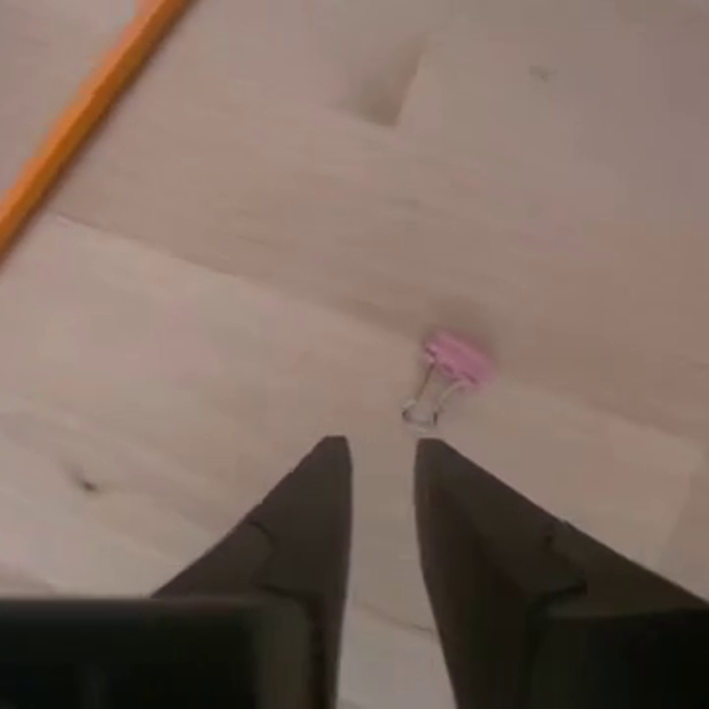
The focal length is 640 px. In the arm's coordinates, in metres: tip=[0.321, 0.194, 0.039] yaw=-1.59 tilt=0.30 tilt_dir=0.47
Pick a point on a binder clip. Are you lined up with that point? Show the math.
Binder clip: pixel (446, 371)
Going straight down, the gripper lands at: (400, 406)
Error right in the picture ≈ 0.011 m
Error up in the picture ≈ 0.009 m
Picture right, in the arm's axes = (cos(yaw), sin(yaw)) = (cos(-1.59), sin(-1.59)) = (-0.019, -1.000)
Picture up, in the arm's axes = (-sin(yaw), cos(yaw)) = (1.000, -0.019)
Move = error right × picture right + error up × picture up = 0.011 × (-0.019, -1.000) + 0.009 × (1.000, -0.019) = (0.009, -0.011) m
Goal = tip + move = (0.321, 0.194) + (0.009, -0.011) = (0.330, 0.183) m
Distance to move = √(0.009² + (-0.011)²) = 0.014 m
Lined up (within 0.02 m)? 0.014 < 0.02, so yes
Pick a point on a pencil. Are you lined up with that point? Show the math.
Pencil: pixel (48, 160)
Going straight down, the gripper lands at: (400, 406)
Error right in the picture ≈ -0.089 m
Error up in the picture ≈ 0.061 m
Picture right, in the arm's axes = (cos(yaw), sin(yaw)) = (cos(-1.59), sin(-1.59)) = (-0.019, -1.000)
Picture up, in the arm's axes = (-sin(yaw), cos(yaw)) = (1.000, -0.019)
Move = error right × picture right + error up × picture up = -0.089 × (-0.019, -1.000) + 0.061 × (1.000, -0.019) = (0.063, 0.088) m
Goal = tip + move = (0.321, 0.194) + (0.063, 0.088) = (0.384, 0.282) m
Distance to move = √(0.063² + 0.088²) = 0.108 m
Lined up (within 0.02 m)? 0.108 ≥ 0.02, so no
